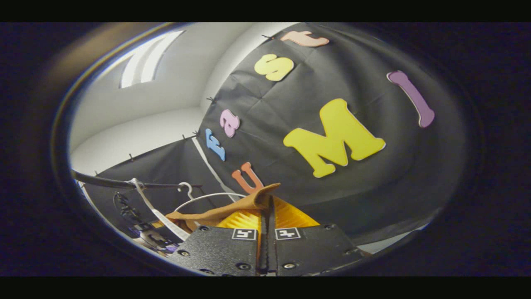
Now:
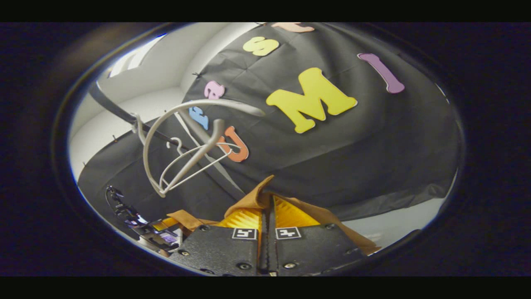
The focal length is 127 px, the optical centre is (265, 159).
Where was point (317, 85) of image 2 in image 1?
[341, 124]
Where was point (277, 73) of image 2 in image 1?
[294, 105]
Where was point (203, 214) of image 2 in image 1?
hidden
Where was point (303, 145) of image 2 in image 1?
[321, 189]
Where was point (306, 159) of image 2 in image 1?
[322, 201]
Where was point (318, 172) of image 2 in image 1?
[334, 212]
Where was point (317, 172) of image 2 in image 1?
[332, 212]
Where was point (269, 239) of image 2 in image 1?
on the gripper
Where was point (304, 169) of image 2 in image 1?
[319, 209]
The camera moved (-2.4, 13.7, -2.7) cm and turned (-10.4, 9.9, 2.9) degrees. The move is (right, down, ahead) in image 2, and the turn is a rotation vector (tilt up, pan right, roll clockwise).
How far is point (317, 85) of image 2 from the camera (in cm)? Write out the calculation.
In image 1: (341, 124)
Lens distortion: too large to triangulate
Depth by eye: about 39.9 cm
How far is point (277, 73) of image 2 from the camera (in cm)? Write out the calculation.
In image 1: (294, 105)
Lens distortion: too large to triangulate
Depth by eye: about 43.8 cm
